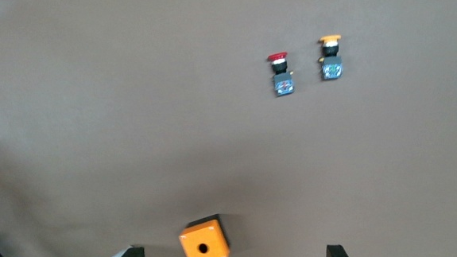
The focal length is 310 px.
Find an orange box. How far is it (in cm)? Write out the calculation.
Pixel: (203, 241)
Edges: (184, 251), (225, 237)
Size in pixels = sqrt((225 - 184)**2 + (251 - 237)**2) = 43 px
Actual size ~ 8.3 cm
Depth = focal length * actual size / size in pixels = 310 * 8.3 / 43 = 59.8 cm
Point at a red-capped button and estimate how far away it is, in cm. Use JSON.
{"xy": [281, 55], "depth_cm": 56.8}
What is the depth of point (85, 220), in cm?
67.1
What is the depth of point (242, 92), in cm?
61.0
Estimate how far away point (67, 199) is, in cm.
66.6
